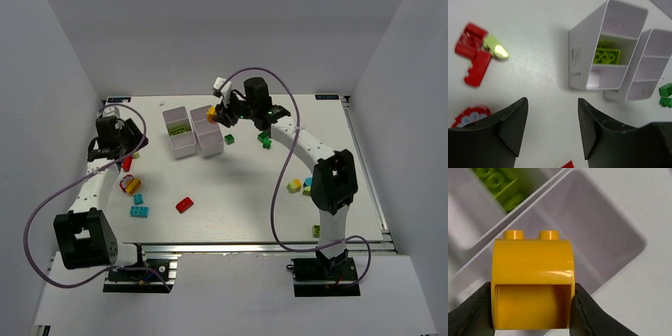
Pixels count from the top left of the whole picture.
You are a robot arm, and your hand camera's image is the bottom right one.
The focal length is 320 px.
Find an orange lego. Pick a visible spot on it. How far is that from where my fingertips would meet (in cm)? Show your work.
Where the fingertips would meet: pixel (533, 290), depth ≈ 14.9 cm
Orange lego: pixel (532, 283), depth ≈ 12.4 cm
Forward = object depth - fingertip depth = 12.4 - 14.9 = -2.5 cm
Right of the fingertips ≈ 0.1 cm
Down from the fingertips ≈ -0.6 cm
Straight-line distance = √(forward² + right² + down²) = √((-2.5)² + 0.1² + (-0.6)²) = 2.6 cm
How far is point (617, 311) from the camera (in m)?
0.39
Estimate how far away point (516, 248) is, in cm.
13.0
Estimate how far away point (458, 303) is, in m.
0.35
